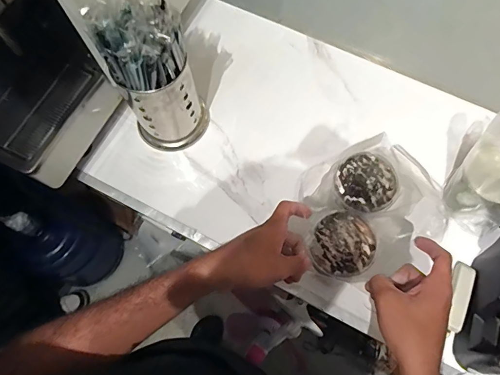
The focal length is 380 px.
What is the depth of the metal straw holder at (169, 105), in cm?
68.7
